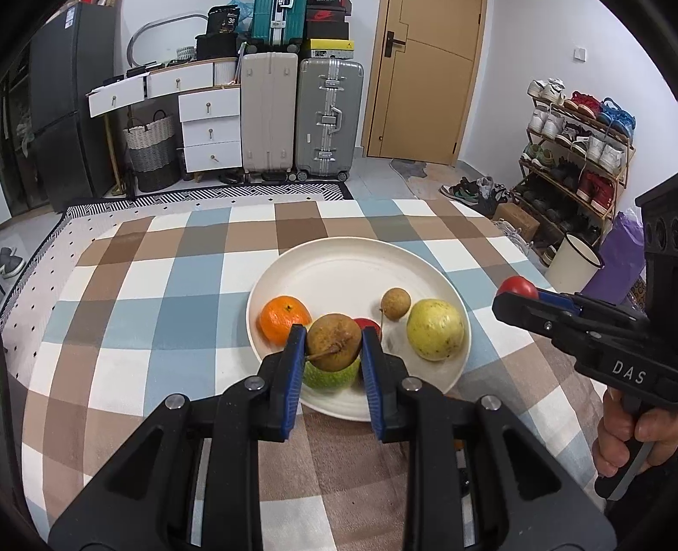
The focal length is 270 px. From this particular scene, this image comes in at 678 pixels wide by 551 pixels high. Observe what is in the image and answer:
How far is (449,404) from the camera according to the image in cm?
7.3

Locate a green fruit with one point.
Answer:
[331, 376]

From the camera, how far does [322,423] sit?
207 mm

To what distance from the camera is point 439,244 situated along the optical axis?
1.395 feet

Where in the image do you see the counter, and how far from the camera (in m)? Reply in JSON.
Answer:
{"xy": [125, 296], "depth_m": 0.267}

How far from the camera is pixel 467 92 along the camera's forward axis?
6.250 ft

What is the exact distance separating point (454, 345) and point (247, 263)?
27.1 centimetres

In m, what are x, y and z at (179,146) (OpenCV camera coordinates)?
(-1.172, -0.935, 1.515)

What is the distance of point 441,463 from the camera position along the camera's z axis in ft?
0.156

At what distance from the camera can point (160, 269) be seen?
0.311 m

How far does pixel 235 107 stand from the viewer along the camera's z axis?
4.274ft

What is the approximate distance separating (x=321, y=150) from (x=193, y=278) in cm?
153.2

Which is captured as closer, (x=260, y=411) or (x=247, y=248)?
(x=260, y=411)

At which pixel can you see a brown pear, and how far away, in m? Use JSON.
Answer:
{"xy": [334, 341], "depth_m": 0.117}

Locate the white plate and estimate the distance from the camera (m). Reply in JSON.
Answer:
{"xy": [340, 269], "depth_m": 0.334}

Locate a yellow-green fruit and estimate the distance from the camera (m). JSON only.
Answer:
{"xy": [435, 330], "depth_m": 0.228}

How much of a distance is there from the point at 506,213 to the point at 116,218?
262.3 centimetres

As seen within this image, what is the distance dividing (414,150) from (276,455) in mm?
2638

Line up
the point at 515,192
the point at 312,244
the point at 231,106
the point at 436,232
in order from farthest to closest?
the point at 515,192
the point at 231,106
the point at 436,232
the point at 312,244

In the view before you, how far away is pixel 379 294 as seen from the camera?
1.041 ft

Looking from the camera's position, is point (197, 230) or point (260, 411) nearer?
point (260, 411)

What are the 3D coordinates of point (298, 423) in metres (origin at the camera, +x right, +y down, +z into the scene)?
(-0.034, 0.130, 0.204)

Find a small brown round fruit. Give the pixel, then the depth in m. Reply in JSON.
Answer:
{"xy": [395, 303], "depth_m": 0.278}
